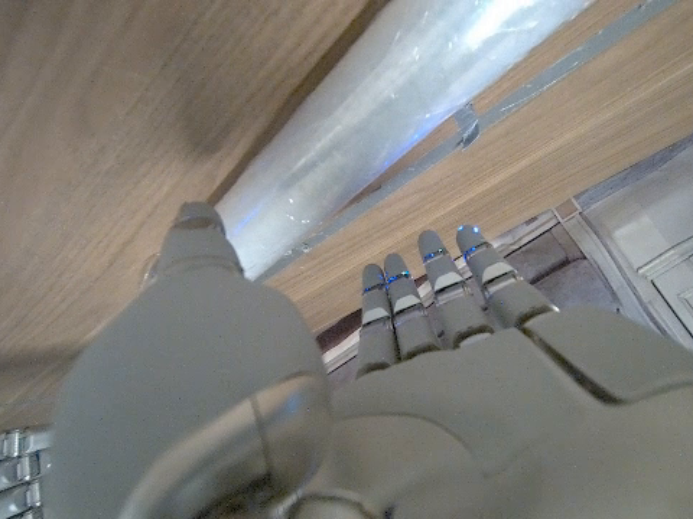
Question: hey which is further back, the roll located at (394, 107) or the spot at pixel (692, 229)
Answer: spot at pixel (692, 229)

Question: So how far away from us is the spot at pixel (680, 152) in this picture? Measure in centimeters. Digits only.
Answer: 34.7

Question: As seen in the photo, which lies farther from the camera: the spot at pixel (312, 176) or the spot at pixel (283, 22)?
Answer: spot at pixel (312, 176)

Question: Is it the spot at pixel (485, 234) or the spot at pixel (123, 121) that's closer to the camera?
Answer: spot at pixel (123, 121)

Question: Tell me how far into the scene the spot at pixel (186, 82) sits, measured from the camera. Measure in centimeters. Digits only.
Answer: 13.3

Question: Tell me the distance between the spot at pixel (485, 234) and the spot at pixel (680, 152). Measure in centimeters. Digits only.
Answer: 23.3

